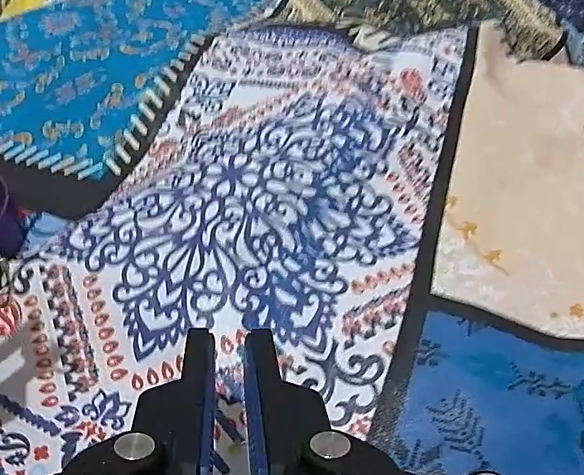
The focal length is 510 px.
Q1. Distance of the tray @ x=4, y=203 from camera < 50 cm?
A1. Yes.

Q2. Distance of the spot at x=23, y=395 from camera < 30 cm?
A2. Yes.

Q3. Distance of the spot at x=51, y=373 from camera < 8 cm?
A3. No.

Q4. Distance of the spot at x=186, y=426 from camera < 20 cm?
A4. Yes.

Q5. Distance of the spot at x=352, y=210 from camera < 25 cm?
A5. Yes.

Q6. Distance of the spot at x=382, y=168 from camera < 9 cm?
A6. No.

